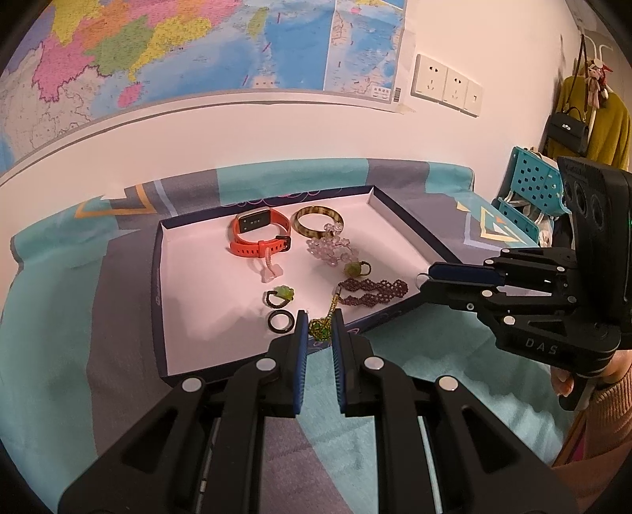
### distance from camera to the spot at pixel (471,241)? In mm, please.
326

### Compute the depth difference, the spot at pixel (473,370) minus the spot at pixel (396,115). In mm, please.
-206

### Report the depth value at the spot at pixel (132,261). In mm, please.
218

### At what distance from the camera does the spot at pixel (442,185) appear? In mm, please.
510

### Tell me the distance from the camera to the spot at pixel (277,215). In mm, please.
282

